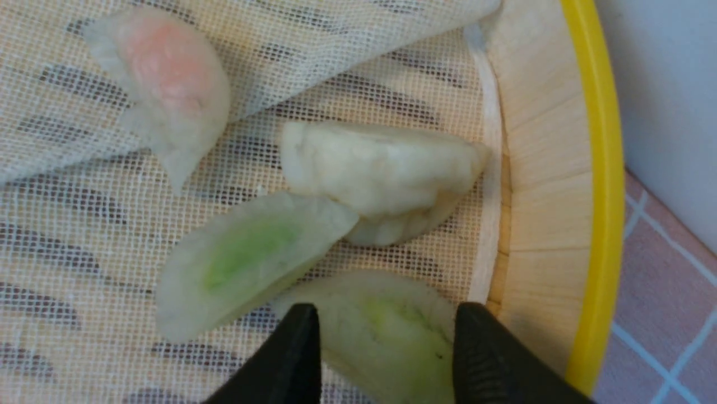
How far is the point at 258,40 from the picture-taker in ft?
0.450

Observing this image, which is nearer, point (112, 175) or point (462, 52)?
point (112, 175)

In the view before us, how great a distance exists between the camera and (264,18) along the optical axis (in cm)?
13.8

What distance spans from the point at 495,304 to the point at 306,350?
0.216ft

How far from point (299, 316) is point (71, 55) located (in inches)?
3.42

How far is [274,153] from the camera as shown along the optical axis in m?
0.136

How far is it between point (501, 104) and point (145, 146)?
0.098 m

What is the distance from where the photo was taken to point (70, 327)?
4.77 inches

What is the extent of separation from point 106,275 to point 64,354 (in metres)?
0.020

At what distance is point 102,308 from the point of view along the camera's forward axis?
0.123 meters

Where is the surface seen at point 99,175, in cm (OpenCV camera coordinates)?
(-6.6, -0.9, 12.6)

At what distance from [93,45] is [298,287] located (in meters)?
0.078

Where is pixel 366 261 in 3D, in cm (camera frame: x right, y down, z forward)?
(-0.1, 1.4, 13.7)

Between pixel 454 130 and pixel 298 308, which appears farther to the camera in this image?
pixel 454 130

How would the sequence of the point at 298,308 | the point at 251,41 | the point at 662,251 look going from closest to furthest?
the point at 298,308, the point at 251,41, the point at 662,251

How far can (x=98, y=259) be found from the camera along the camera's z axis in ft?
0.408

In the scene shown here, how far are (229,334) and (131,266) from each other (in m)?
0.029

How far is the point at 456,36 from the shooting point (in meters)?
0.150

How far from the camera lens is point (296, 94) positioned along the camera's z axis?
13.8 cm

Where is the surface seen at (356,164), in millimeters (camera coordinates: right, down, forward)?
(-3, -11, 120)

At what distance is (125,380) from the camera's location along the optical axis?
4.82 inches

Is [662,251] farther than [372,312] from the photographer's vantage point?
Yes

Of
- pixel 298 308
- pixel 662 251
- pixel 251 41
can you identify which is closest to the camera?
pixel 298 308
